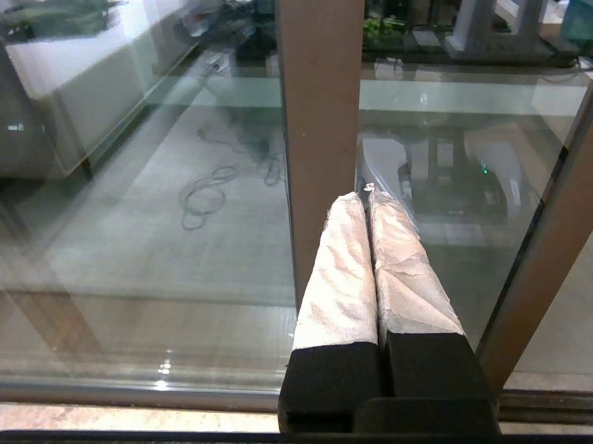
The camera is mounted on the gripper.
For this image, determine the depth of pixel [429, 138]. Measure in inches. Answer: about 20.4 inches
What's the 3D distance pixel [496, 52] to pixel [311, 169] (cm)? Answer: about 25.1 centimetres
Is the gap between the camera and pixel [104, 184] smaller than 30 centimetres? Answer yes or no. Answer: no
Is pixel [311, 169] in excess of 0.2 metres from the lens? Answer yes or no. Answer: yes
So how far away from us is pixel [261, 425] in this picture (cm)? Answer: about 98.7 centimetres
